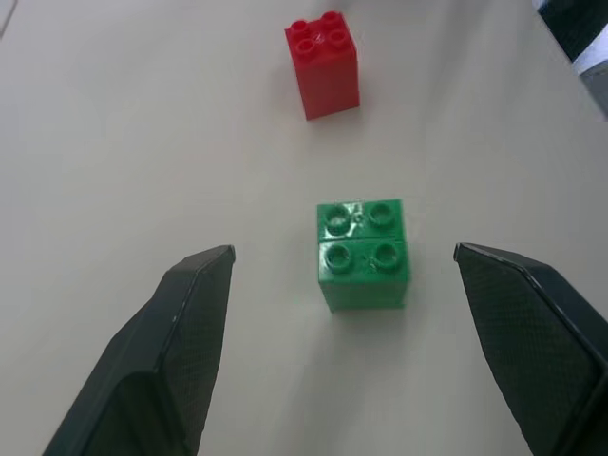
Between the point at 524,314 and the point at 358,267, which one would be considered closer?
the point at 524,314

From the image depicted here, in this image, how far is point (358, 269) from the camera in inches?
5.02

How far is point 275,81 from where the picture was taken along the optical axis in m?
0.227

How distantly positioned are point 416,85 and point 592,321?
0.171 meters

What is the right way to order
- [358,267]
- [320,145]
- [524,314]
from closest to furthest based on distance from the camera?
[524,314], [358,267], [320,145]

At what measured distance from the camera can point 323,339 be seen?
148 millimetres

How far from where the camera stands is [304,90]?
0.192 meters

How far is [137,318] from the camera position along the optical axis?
65mm

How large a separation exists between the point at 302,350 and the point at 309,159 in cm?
9.6

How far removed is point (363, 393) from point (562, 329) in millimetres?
88

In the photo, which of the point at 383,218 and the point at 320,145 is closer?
the point at 383,218

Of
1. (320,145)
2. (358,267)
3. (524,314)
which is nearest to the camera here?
(524,314)

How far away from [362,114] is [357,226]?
89mm

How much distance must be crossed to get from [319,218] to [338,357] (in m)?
0.054

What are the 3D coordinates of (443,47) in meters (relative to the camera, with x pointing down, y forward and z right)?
(-0.105, 0.213, 0.080)

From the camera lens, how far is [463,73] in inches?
7.91

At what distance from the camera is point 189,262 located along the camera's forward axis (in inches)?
3.29

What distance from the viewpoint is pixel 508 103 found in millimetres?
186

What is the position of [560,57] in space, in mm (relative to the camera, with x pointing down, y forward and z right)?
(-92, 197, 137)

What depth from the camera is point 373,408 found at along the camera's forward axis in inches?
5.22

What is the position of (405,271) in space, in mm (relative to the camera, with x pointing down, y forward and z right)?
(14, 124, 33)

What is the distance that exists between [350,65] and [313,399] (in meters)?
0.152

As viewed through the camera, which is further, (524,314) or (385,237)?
(385,237)
